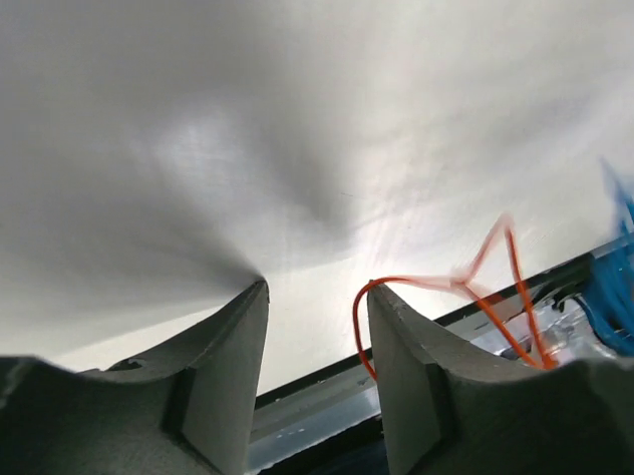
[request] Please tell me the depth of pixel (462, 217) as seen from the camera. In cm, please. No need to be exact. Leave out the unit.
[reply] 17
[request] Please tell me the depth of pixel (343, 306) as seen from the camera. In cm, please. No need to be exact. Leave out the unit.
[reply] 20
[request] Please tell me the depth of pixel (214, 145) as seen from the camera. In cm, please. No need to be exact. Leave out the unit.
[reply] 8
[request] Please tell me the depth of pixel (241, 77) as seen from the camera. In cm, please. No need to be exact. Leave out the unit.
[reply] 7
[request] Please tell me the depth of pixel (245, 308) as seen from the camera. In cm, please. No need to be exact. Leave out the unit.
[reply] 11
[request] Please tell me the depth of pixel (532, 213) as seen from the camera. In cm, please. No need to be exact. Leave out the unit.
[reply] 20
